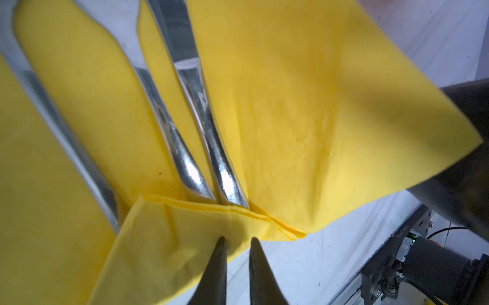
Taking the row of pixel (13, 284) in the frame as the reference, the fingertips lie above it.
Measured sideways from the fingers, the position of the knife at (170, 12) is 2.6 cm left.
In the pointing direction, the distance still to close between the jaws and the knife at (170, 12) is 2.2 cm.
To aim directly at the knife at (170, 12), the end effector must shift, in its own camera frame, up.
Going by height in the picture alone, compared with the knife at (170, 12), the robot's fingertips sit lower.
